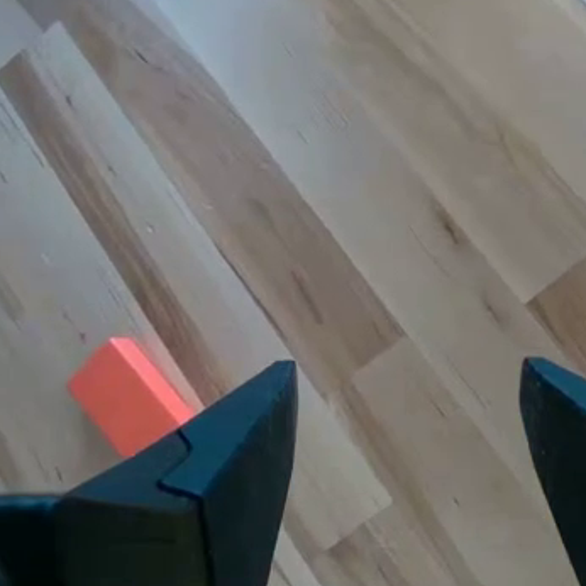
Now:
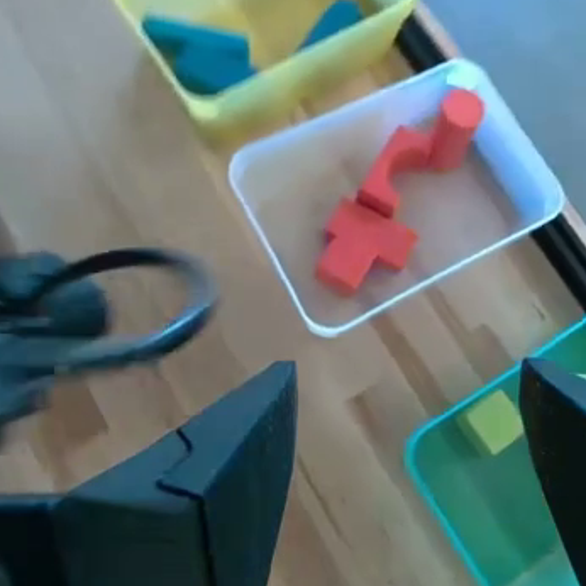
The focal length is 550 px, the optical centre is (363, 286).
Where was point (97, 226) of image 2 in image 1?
[327, 41]
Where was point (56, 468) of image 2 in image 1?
[342, 395]
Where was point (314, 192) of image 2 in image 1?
out of view
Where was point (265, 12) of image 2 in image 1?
out of view
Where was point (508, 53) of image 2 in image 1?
out of view
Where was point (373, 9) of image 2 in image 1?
out of view
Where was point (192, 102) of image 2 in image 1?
out of view
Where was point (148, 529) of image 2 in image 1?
on the gripper
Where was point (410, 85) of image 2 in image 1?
out of view
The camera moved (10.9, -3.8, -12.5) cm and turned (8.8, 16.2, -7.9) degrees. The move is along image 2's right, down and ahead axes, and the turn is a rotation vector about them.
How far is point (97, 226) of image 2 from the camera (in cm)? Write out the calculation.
Match in image 1: (327, 41)
Lens distortion: small
Corrected for the turn = (327, 41) rotated by (-8.8, -16.2, 7.9) degrees = (200, 114)
Parallax in y = 114 - 226 = -112 px
Pixels from centre = 114 - 286 = -172 px
Depth = (focal length * move down - pixels from centre * move ahead) / parallax = (550 * (-3.8) - (-172) * (-12.5)) / (-112) = (-2090 - 2150) / (-112) = -4240 / (-112) = 37.9 cm
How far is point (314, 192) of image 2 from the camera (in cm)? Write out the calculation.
Match in image 1: out of view, so can't triangulate
Estimated depth: about 40.7 cm
